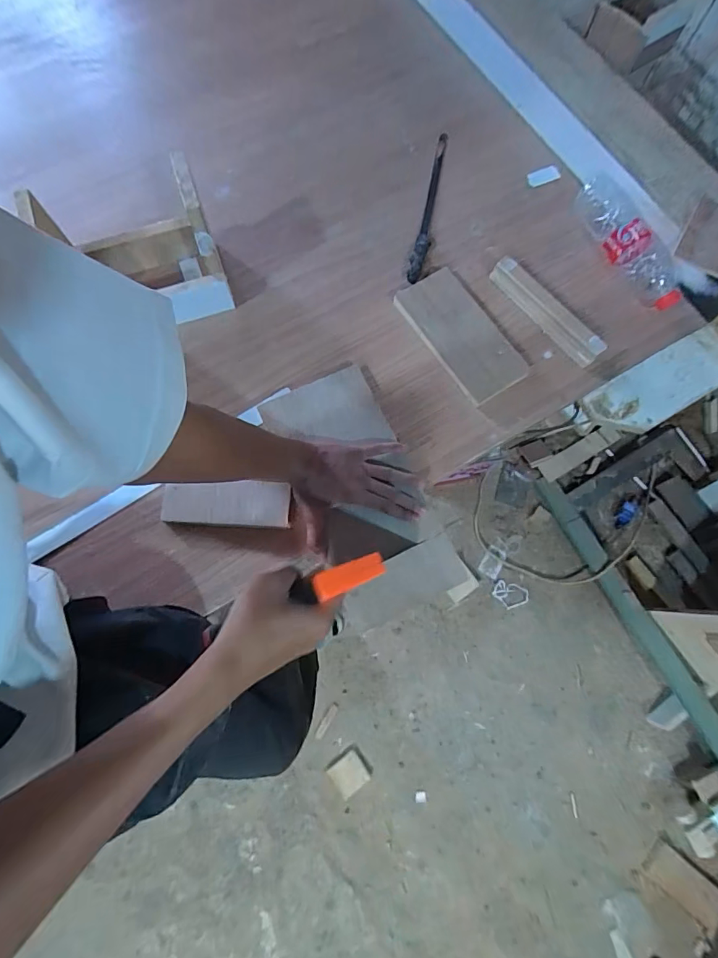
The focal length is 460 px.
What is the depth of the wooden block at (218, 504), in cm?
60.0
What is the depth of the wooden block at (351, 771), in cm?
118.6
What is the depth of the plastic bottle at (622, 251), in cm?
69.3
